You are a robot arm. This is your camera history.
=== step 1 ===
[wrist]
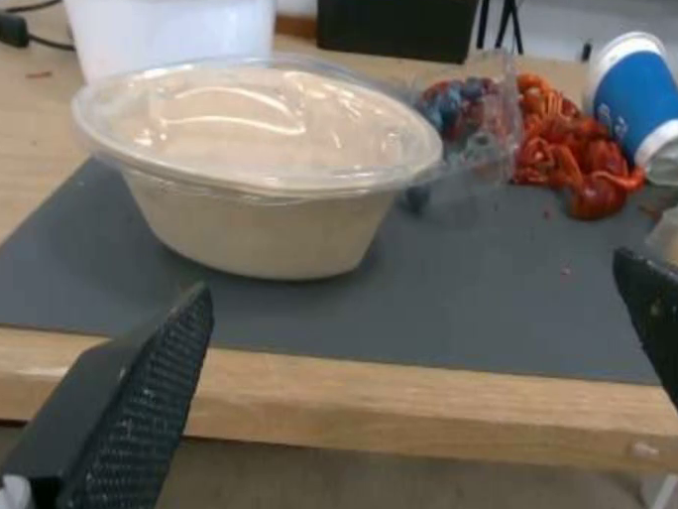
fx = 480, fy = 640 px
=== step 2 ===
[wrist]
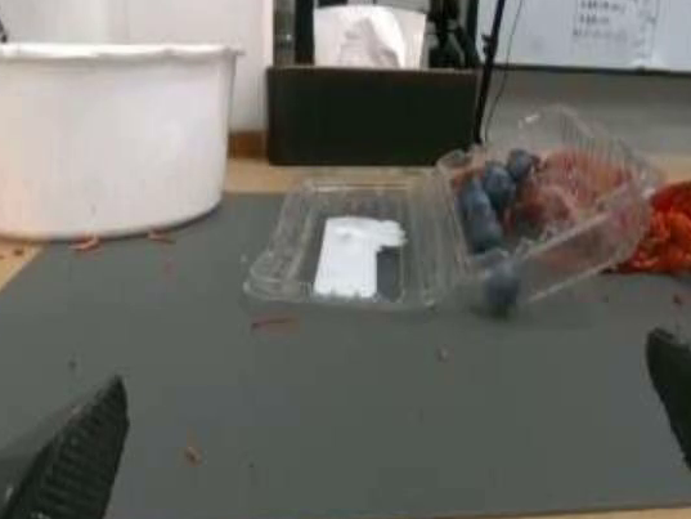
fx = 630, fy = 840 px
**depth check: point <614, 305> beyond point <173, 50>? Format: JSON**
{"estimate": false}

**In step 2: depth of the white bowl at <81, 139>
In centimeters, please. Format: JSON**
{"estimate_cm": 38.4}

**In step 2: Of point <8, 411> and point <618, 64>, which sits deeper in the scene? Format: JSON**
{"estimate": "point <618, 64>"}

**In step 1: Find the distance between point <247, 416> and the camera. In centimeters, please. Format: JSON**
{"estimate_cm": 23.2}

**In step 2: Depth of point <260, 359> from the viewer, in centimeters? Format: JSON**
{"estimate_cm": 26.6}

